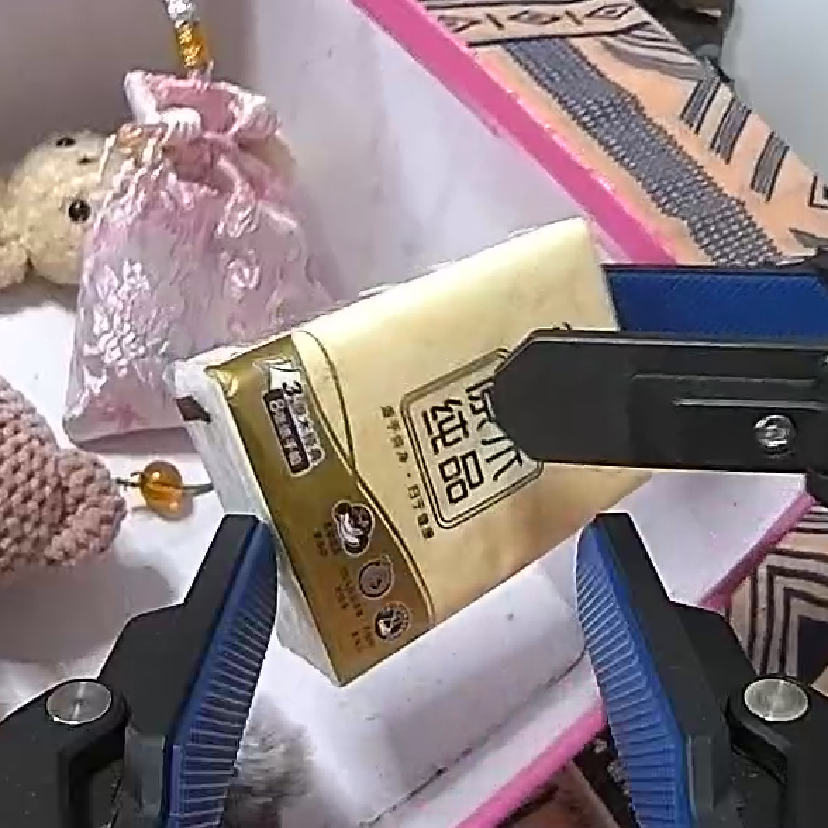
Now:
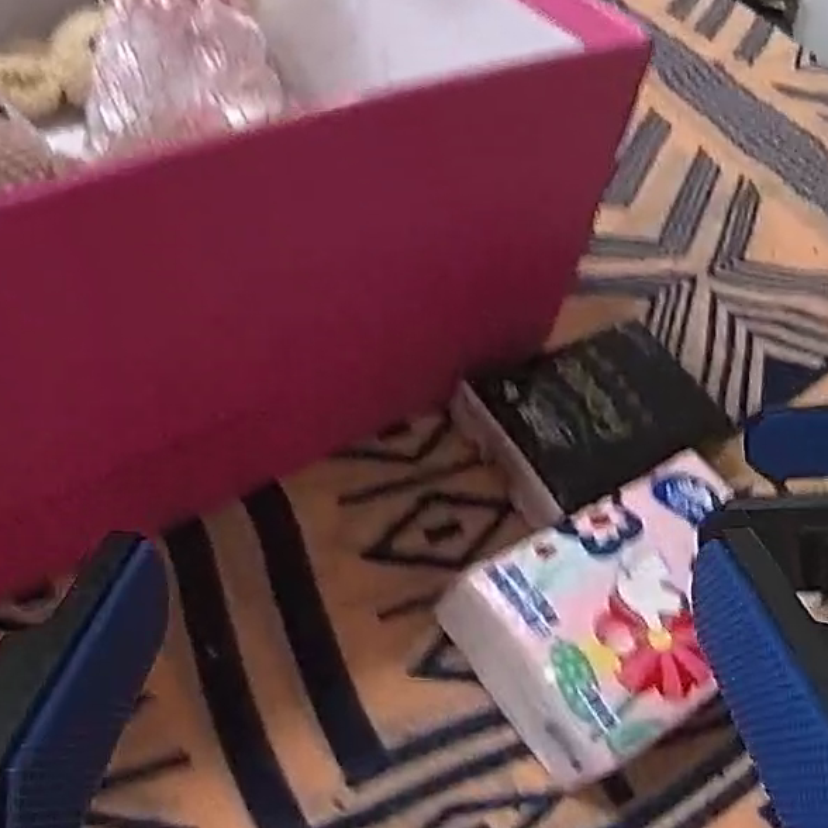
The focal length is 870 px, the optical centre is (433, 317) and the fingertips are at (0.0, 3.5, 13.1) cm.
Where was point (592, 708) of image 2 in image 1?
out of view
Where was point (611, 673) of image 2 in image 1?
out of view
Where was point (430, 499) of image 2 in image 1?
out of view
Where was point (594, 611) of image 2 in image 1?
out of view
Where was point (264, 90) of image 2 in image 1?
[302, 312]
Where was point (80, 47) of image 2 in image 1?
[58, 208]
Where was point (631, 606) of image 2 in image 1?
out of view
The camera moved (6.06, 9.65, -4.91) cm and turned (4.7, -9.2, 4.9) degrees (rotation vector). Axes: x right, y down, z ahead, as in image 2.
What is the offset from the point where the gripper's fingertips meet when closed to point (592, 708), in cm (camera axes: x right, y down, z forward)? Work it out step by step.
In image 1: out of view, so can't triangulate
Depth ≈ 15.7 cm
Right of the camera ≈ 3.1 cm
Down from the camera ≈ 7.7 cm
Offset = (right, down, depth) − fingertips = (3.1, 7.7, 15.7) − (0.0, 3.5, 13.1) = (3.1, 4.2, 2.6) cm
Between the fingers? no
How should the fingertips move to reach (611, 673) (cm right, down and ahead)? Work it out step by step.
In image 1: out of view, so can't triangulate
Depth ≈ 16.3 cm
Right of the camera ≈ 3.6 cm
Down from the camera ≈ 7.2 cm
Offset = (right, down, depth) − fingertips = (3.6, 7.2, 16.3) − (0.0, 3.5, 13.1) = (3.6, 3.7, 3.2) cm
Between the fingers? no
